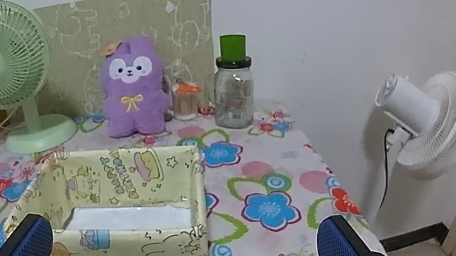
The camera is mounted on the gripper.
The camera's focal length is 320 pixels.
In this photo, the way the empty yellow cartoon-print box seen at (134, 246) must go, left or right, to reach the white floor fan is right.
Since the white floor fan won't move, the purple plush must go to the right in the image to meet it.
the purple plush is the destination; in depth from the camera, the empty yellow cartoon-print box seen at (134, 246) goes farther
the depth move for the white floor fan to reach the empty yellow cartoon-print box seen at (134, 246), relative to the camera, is closer
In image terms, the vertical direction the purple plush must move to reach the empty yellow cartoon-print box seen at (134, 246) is down.
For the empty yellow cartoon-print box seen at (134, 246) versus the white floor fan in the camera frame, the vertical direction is down.
